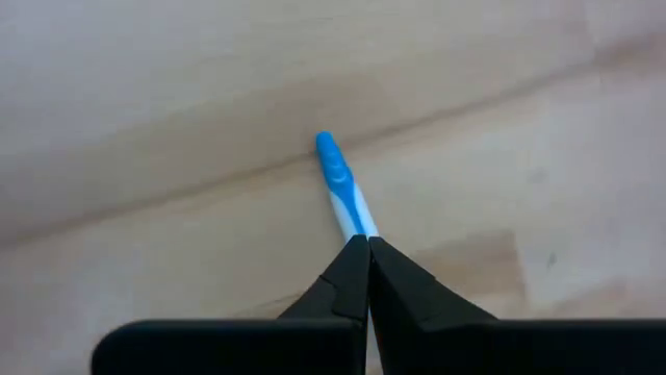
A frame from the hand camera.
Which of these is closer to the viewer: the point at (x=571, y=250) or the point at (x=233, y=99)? the point at (x=233, y=99)
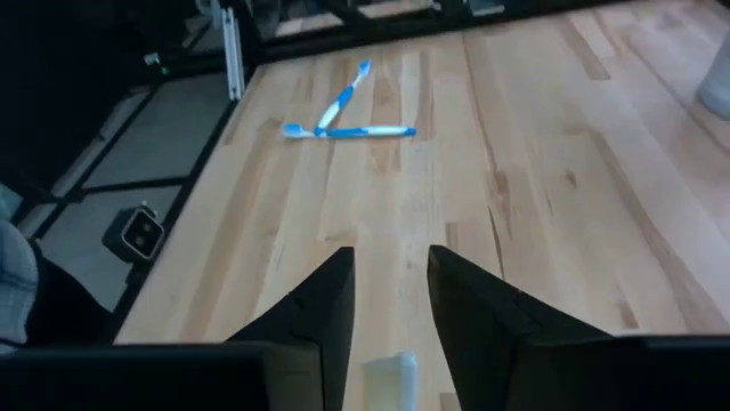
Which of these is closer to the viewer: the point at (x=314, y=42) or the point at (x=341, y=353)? the point at (x=341, y=353)
